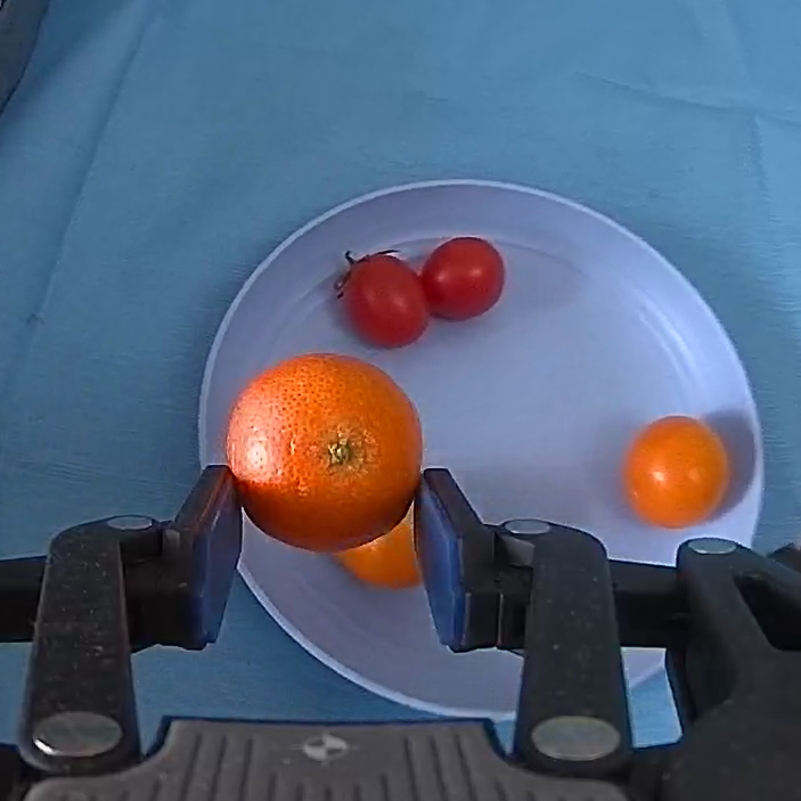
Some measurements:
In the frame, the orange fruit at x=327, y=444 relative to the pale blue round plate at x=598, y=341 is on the left.
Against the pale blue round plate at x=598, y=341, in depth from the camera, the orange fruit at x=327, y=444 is closer.
